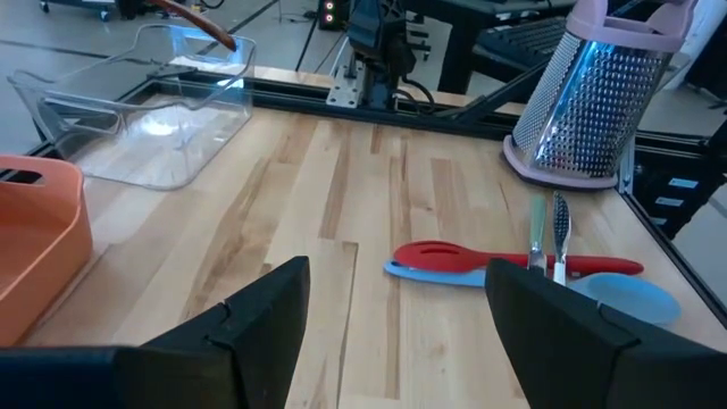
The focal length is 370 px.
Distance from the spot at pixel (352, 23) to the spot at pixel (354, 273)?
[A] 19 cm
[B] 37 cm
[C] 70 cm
[B]
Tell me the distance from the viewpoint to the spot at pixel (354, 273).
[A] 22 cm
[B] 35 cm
[B]
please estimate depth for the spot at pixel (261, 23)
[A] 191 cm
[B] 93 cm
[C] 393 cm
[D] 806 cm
[C]
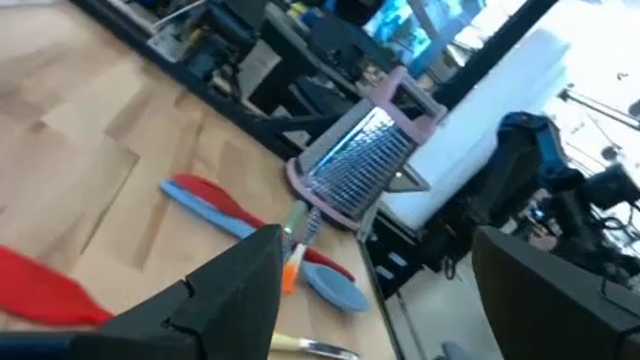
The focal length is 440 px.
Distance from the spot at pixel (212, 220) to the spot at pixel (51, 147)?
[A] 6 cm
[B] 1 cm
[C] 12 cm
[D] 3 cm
[C]
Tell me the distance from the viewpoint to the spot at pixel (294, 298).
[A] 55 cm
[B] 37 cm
[B]
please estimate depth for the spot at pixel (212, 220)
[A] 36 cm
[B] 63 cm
[A]
